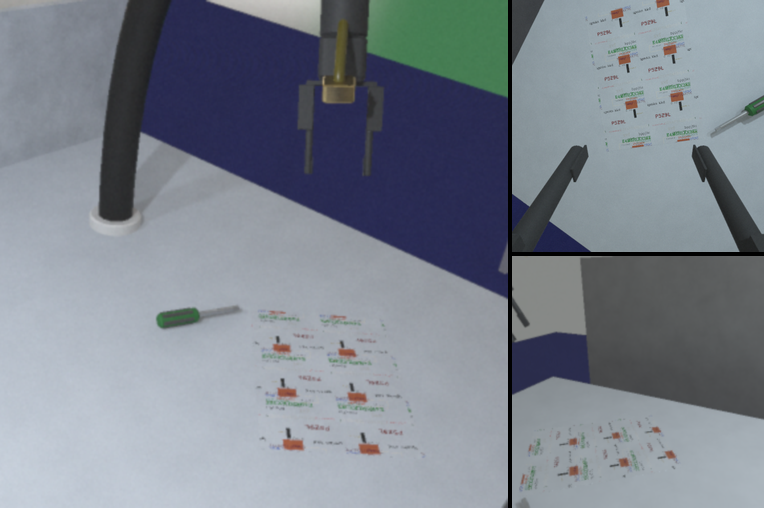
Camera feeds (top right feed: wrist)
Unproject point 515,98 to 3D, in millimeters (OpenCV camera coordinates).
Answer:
(-286, -65, 422)

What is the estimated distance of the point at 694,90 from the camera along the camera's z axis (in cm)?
35.0

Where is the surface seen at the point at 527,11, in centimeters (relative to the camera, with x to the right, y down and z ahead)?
(-37.8, -39.5, 61.5)

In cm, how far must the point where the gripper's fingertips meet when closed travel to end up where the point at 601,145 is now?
29.0

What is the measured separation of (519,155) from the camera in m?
0.427

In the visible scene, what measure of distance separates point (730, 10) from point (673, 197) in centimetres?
39.1

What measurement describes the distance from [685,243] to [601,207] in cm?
19.6

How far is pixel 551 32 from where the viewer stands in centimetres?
39.8

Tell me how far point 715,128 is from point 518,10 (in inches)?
28.01

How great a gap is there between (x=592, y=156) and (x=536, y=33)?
1.006ft

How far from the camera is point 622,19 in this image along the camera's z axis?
1.210 feet

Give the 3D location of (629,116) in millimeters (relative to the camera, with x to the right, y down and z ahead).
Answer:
(-17, -21, 376)

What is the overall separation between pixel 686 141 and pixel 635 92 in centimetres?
14.8

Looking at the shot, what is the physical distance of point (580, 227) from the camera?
409 millimetres

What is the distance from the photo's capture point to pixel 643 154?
375 mm

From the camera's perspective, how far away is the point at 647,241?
382mm

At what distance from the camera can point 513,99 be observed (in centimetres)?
42.3

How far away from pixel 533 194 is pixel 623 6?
47.2cm

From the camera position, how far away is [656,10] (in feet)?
1.167
